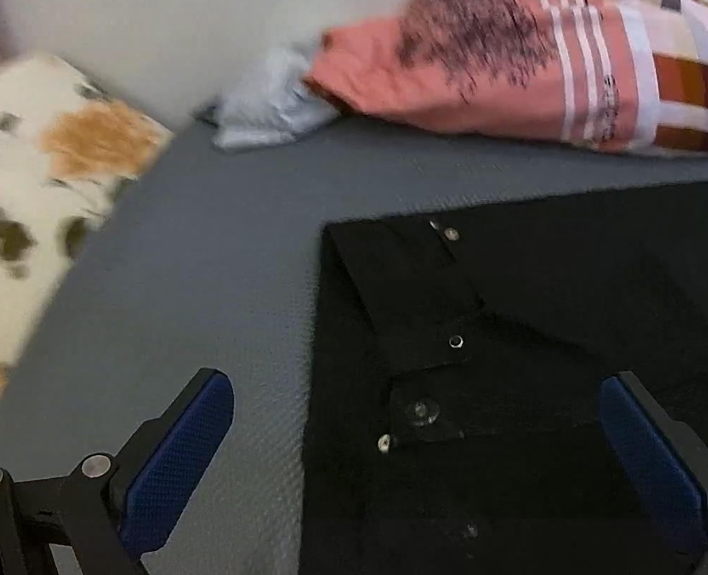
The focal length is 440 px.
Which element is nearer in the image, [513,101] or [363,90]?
[513,101]

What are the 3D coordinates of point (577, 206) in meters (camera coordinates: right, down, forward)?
(0.182, -0.065, 0.321)

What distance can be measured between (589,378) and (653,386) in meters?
0.04

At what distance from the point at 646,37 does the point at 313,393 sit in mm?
438

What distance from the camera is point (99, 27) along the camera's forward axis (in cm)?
54.4

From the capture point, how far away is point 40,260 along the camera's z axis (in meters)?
0.38

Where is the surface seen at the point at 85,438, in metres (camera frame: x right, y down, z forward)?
(-0.204, 0.116, 0.270)

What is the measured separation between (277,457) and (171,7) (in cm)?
62.2

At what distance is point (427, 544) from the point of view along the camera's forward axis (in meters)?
0.18

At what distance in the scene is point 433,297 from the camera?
0.929 ft

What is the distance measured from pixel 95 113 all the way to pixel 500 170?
55.1cm

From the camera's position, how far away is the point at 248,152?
482 millimetres

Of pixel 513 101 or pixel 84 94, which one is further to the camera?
pixel 84 94

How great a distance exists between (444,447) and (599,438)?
84 millimetres

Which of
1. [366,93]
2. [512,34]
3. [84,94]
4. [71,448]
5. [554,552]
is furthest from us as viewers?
[84,94]

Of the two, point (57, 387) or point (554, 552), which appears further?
point (57, 387)

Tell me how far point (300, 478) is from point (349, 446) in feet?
0.13

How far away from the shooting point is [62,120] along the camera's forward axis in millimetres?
476

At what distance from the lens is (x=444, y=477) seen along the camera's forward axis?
0.20m

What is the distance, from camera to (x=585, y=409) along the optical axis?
0.692 feet

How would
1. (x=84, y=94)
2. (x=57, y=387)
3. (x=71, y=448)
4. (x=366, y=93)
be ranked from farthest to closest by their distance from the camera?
(x=84, y=94) → (x=366, y=93) → (x=57, y=387) → (x=71, y=448)

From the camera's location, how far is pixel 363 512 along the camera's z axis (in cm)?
20.2

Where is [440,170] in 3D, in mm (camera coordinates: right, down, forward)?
(82, -112, 403)
